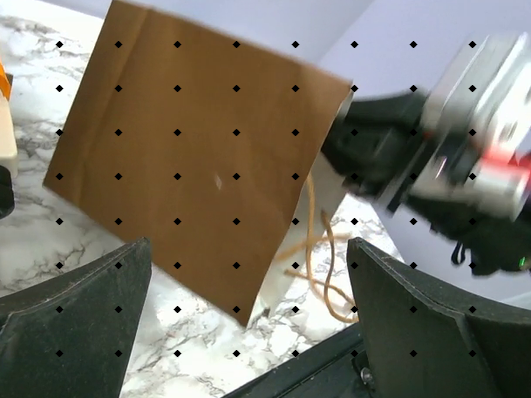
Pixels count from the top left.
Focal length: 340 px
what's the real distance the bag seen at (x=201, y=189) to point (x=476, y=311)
Looks like 23.5 cm.
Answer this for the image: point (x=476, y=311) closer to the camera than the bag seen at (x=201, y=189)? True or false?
true
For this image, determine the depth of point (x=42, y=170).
Looks like 43.8 cm.
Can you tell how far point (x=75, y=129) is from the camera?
Roughly 33.9 cm.
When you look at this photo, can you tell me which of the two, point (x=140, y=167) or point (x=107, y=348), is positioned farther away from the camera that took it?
Point (x=140, y=167), by depth.
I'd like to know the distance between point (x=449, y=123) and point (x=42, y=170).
I get 47.2 cm.
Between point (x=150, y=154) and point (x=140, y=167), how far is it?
About 1.6 cm apart.
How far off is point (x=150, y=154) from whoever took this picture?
Looks like 30.1 cm.
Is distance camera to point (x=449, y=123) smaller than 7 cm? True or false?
false
